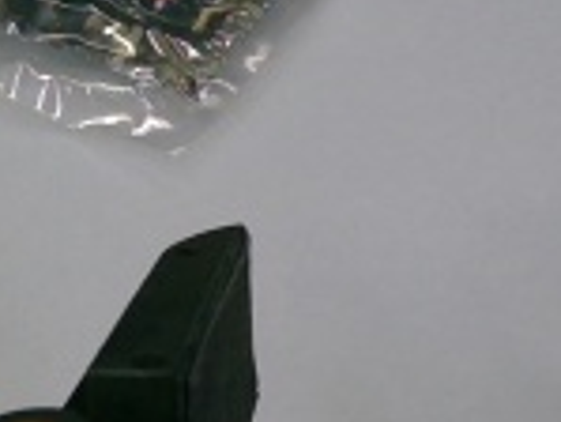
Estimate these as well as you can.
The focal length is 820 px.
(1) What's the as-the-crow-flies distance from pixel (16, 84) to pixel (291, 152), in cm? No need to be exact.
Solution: 11 cm
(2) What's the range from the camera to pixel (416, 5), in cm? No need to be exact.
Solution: 35 cm
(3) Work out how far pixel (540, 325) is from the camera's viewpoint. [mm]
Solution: 230 mm
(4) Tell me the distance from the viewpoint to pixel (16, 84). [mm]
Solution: 315 mm
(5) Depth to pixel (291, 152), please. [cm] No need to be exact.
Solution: 29 cm
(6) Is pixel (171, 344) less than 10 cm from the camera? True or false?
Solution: true
